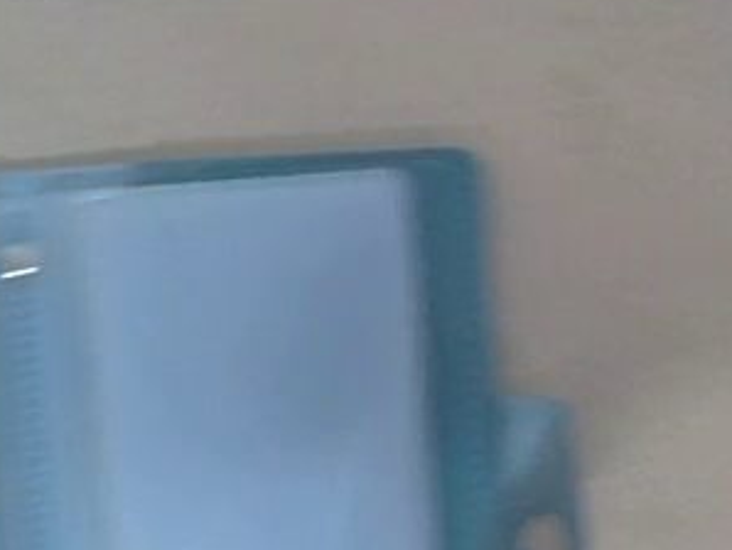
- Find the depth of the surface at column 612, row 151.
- ~17 centimeters
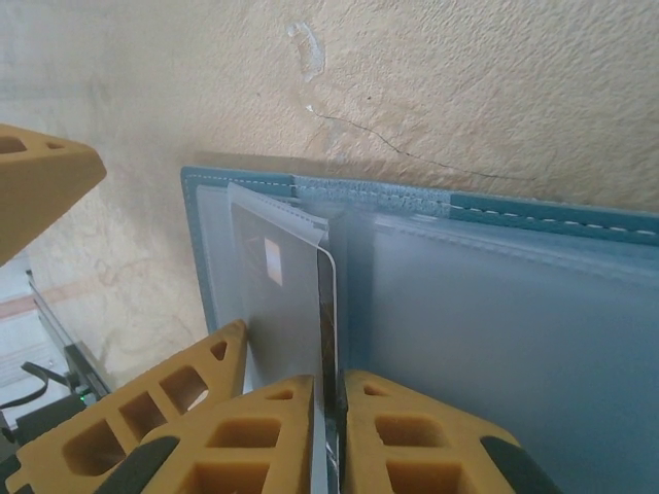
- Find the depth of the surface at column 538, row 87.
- ~6 centimeters
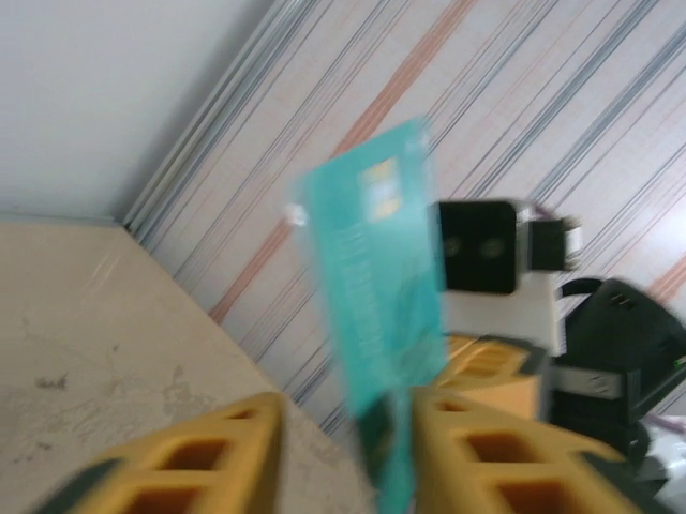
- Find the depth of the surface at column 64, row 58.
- ~58 centimeters
